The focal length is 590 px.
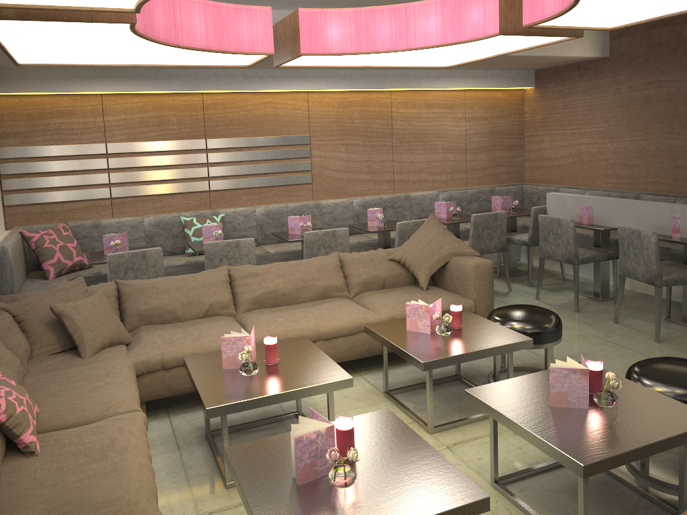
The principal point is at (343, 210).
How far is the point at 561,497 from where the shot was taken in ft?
7.88

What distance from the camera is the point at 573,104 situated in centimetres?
649

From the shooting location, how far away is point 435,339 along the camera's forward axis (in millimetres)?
3112

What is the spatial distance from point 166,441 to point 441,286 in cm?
213

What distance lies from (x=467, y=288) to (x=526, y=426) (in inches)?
72.6

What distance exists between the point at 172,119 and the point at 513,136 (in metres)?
4.00

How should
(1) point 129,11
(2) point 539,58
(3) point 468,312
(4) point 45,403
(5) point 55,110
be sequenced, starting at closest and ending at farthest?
(1) point 129,11 → (4) point 45,403 → (3) point 468,312 → (5) point 55,110 → (2) point 539,58

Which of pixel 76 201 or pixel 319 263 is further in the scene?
pixel 76 201

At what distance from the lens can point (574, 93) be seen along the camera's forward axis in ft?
21.2

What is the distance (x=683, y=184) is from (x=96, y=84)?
17.4 feet

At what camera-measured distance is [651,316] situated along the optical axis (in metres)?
4.61

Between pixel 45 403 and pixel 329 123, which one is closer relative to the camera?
pixel 45 403

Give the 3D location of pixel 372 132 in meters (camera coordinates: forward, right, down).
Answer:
(6.45, 0.31, -0.85)

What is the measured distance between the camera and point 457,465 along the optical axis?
105 inches

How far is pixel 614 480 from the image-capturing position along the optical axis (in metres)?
2.50

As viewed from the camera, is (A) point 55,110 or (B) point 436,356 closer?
(B) point 436,356

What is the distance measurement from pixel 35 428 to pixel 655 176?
5449 mm

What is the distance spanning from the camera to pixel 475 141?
698cm

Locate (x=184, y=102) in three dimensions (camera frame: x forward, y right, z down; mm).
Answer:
(5656, -1513, -1030)

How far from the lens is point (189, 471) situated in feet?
8.92

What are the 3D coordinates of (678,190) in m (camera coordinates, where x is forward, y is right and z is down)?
(5.41, 3.06, -0.19)

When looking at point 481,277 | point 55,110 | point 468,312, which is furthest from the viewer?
point 55,110

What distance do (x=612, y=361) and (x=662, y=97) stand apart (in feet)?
9.53
